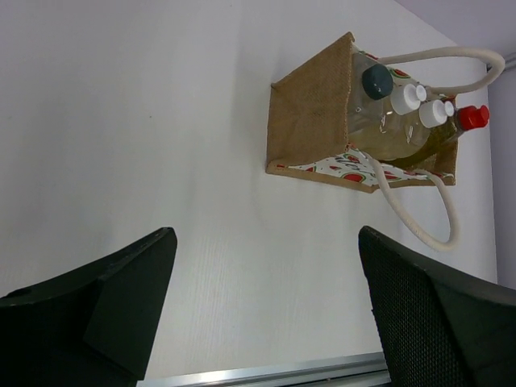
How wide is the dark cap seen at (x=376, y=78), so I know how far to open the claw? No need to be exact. 3 cm.
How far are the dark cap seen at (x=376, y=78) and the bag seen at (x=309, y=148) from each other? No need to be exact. 11 cm.
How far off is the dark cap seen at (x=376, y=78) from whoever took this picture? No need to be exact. 33 cm.
